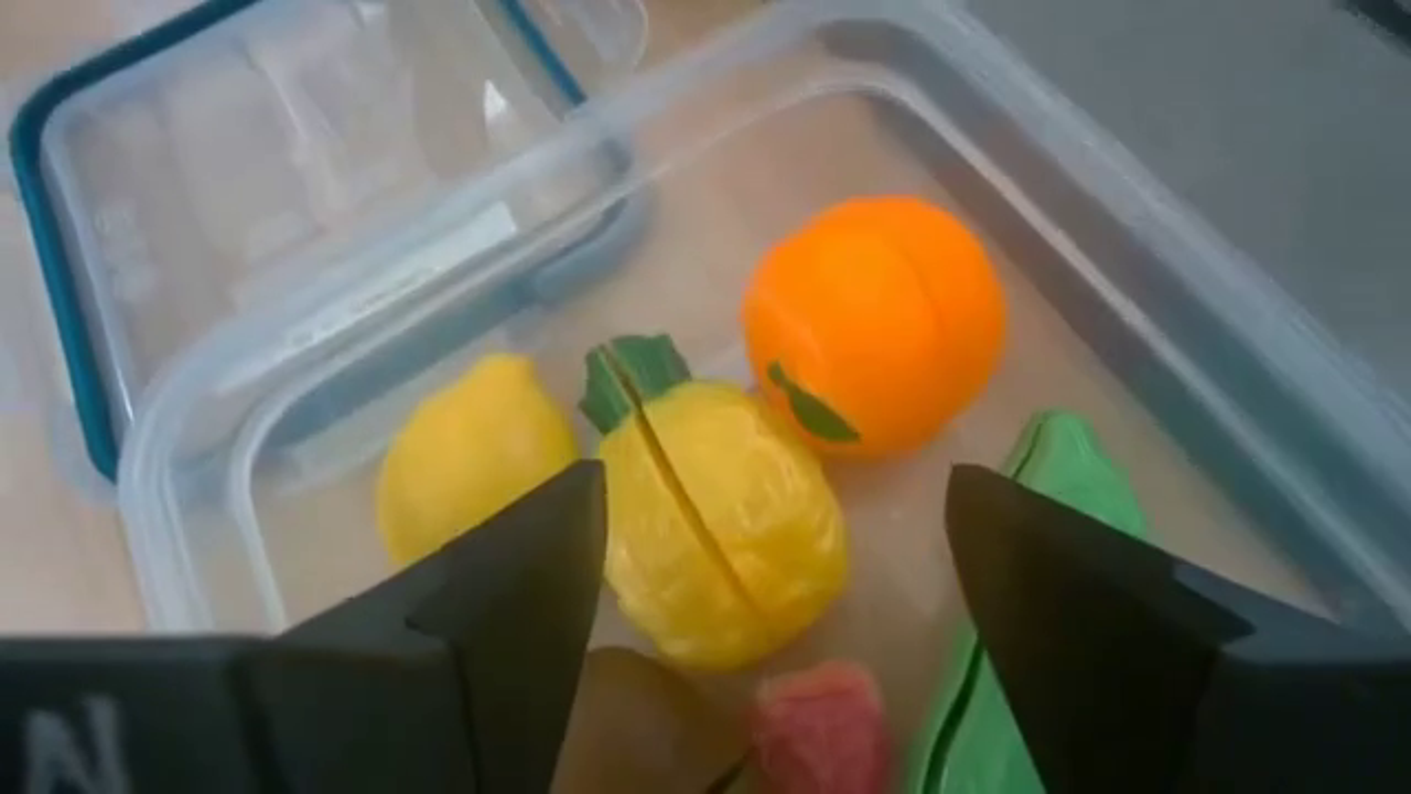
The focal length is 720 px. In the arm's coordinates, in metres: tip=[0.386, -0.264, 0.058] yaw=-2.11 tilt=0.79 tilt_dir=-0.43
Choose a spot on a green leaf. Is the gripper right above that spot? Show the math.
Green leaf: at (814, 411)
Spot straight below the gripper: (774, 541)
Gap right in the image ≈ 0.009 m
Gap up in the image ≈ 0.026 m
Image right, in the arm's axes = (cos(yaw), sin(yaw)) = (cos(-2.11), sin(-2.11)) = (-0.513, -0.858)
Image up, in the arm's axes = (-sin(yaw), cos(yaw)) = (0.858, -0.513)
Move = gap right × image right + gap up × image up = 0.009 × (-0.513, -0.858) + 0.026 × (0.858, -0.513) = (0.018, -0.021) m
Target = tip + move = (0.386, -0.264) + (0.018, -0.021) = (0.404, -0.285) m
Distance to move = √(0.018² + (-0.021)²) = 0.028 m
Lined up (within 0.02 m)? 0.028 ≥ 0.02, so no
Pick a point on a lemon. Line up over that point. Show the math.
Lemon: at (470, 451)
Spot straight below the gripper: (774, 541)
Gap right in the image ≈ -0.058 m
Gap up in the image ≈ 0.019 m
Image right, in the arm's axes = (cos(yaw), sin(yaw)) = (cos(-2.11), sin(-2.11)) = (-0.513, -0.858)
Image up, in the arm's axes = (-sin(yaw), cos(yaw)) = (0.858, -0.513)
Move = gap right × image right + gap up × image up = -0.058 × (-0.513, -0.858) + 0.019 × (0.858, -0.513) = (0.046, 0.040) m
Target = tip + move = (0.386, -0.264) + (0.046, 0.040) = (0.432, -0.224) m
Distance to move = √(0.046² + 0.040²) = 0.061 m
Lined up to begin with (within 0.02 m)? 0.061 ≥ 0.02, so no
